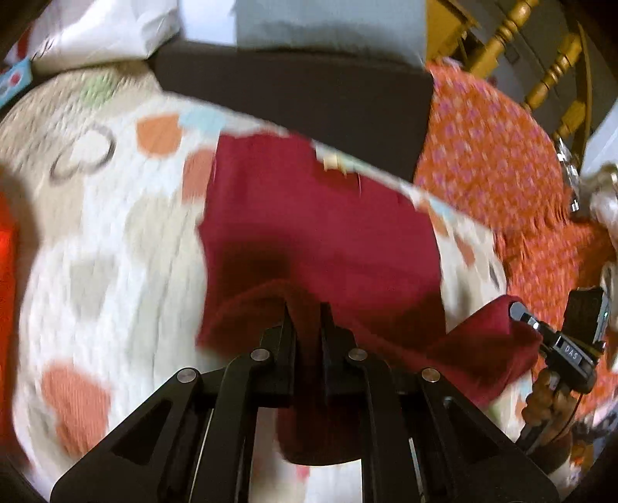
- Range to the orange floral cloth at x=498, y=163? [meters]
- 0.419 meters.
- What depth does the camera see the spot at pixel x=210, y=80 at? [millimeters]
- 338 millimeters.
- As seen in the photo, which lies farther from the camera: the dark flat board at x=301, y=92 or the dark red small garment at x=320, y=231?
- The dark flat board.
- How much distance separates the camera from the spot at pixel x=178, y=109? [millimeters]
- 309 millimeters.
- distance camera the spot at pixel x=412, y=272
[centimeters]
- 33.1 centimeters.
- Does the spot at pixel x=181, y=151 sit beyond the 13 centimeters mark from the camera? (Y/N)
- Y.
